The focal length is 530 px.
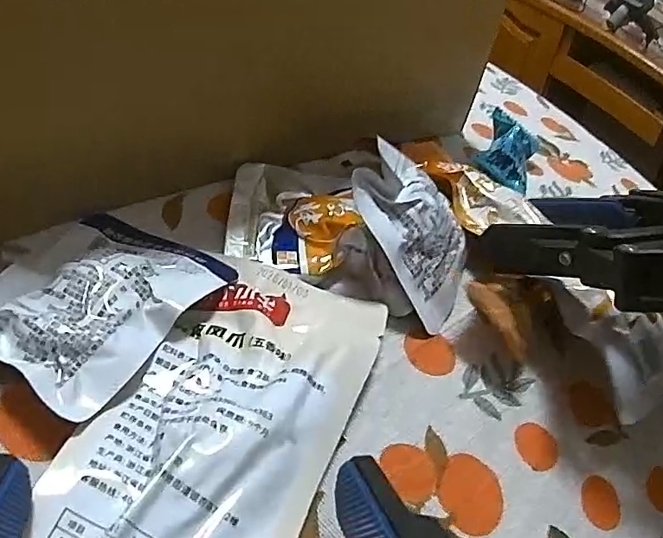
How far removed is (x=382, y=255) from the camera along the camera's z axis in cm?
18.5

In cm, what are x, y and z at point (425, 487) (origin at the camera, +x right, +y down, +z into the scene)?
(3.0, 6.2, 14.6)

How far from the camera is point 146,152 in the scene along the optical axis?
0.619ft

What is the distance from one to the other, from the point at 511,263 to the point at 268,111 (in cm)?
11.3

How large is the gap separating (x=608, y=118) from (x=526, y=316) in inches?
58.52

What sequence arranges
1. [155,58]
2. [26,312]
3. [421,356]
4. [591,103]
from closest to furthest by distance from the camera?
[26,312] → [155,58] → [421,356] → [591,103]

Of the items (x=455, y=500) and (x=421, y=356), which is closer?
(x=455, y=500)

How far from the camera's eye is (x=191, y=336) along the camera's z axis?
0.16m

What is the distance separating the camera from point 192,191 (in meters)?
0.22

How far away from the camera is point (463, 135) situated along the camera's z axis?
32.4 cm

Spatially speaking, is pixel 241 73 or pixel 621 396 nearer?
pixel 621 396

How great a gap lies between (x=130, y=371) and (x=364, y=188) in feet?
0.33

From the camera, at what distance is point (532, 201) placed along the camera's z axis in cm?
25.6

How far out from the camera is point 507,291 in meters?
0.21

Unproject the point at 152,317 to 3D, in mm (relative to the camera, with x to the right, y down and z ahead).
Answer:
(-52, 14, 149)

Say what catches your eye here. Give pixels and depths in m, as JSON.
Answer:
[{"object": "cardboard box", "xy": [164, 54], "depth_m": 0.164}, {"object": "big white pouch", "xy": [189, 521], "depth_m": 0.107}]

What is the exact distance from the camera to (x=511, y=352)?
7.69 inches

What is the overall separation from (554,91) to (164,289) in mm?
1430
